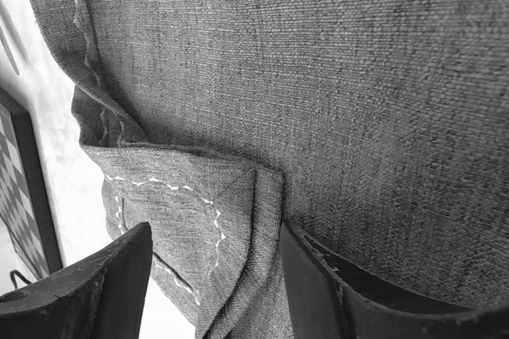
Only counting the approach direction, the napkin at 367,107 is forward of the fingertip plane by 0.006 m.
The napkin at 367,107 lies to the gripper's right.
